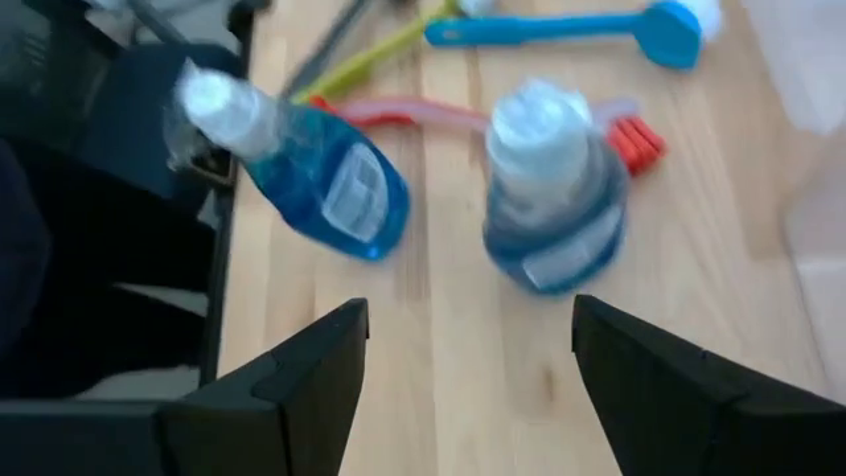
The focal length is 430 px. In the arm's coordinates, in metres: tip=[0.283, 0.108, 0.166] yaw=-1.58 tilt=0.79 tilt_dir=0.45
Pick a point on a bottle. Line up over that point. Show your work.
Bottle: at (324, 176)
Spot straight below the gripper: (559, 359)
Error right in the image: about -0.101 m
Error up in the image: about 0.092 m
Image right, in the arm's axes = (cos(yaw), sin(yaw)) = (cos(-1.58), sin(-1.58)) = (-0.009, -1.000)
Image up, in the arm's axes = (-sin(yaw), cos(yaw)) = (1.000, -0.009)
Move = error right * image right + error up * image up = -0.101 * (-0.009, -1.000) + 0.092 * (1.000, -0.009) = (0.093, 0.100) m
New position = tip + move = (0.283, 0.108) + (0.093, 0.100) = (0.376, 0.208) m
Distance to move = sqrt(0.093^2 + 0.100^2) = 0.137 m
Lined up already (within 0.02 m)? 0.137 >= 0.02, so no
